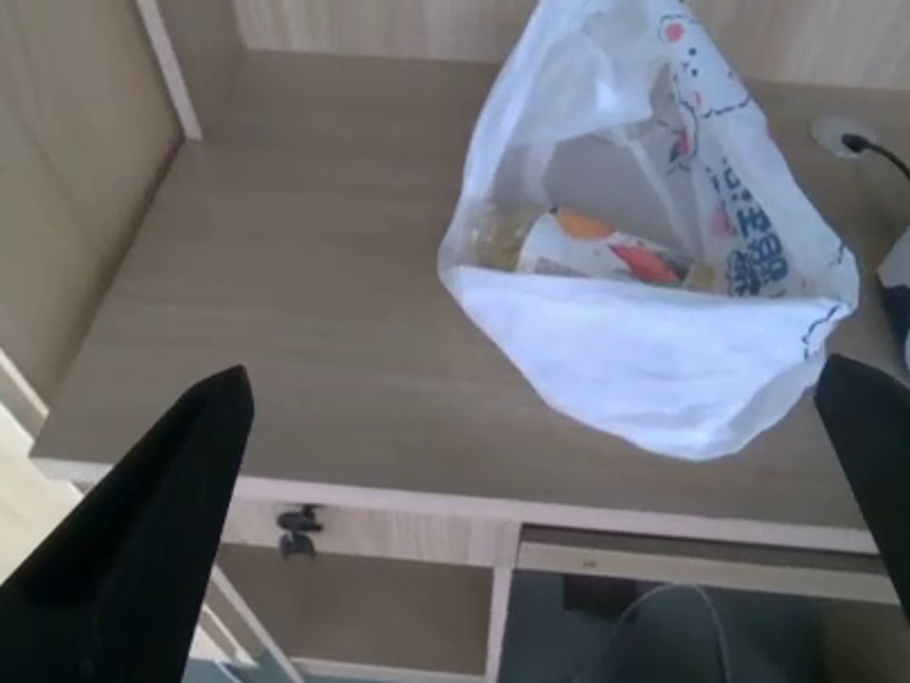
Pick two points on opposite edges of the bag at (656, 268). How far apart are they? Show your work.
True span ≈ 29.6 cm
Edge pixels: (506, 63), (772, 426)
Apparent span = √((772 - 506)² + (426 - 63)²) = 450 px
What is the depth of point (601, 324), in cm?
41.5
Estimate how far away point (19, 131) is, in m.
0.46
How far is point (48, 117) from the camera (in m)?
0.48
